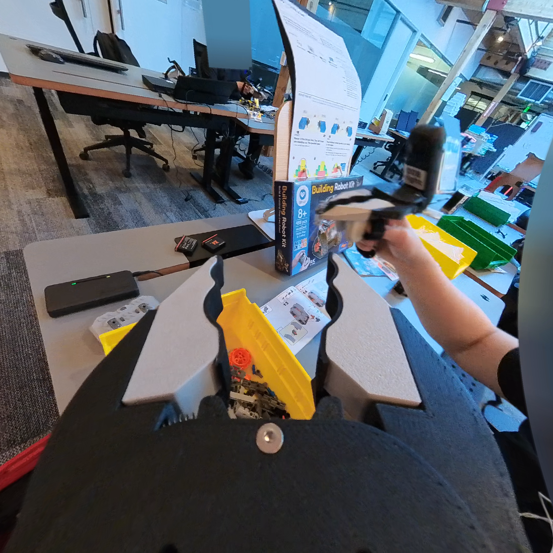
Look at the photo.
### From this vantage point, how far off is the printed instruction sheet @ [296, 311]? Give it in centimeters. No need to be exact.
53 cm

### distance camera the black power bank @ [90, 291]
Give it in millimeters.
408 mm

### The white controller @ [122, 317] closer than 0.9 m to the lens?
yes

